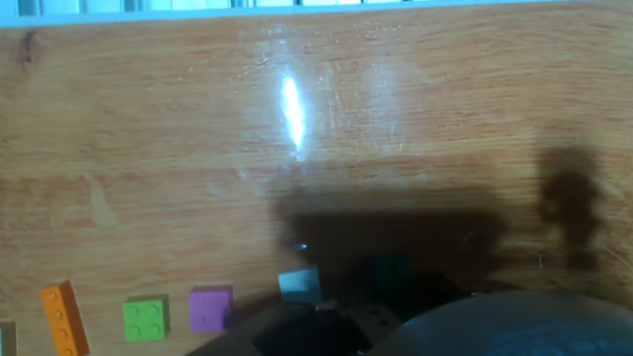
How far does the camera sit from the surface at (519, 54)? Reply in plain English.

Its depth is about 21.4 centimetres.

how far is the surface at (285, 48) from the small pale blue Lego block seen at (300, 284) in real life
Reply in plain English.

About 9.8 centimetres, straight-line.

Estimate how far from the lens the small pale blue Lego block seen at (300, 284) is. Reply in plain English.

It's 20.5 centimetres away.

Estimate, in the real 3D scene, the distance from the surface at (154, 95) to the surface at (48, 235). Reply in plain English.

Looks like 7.4 centimetres.

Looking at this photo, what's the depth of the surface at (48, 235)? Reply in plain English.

Around 21.3 centimetres.

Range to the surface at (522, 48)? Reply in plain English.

21.4 centimetres or so.

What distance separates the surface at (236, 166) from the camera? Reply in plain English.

Estimated at 21.3 centimetres.

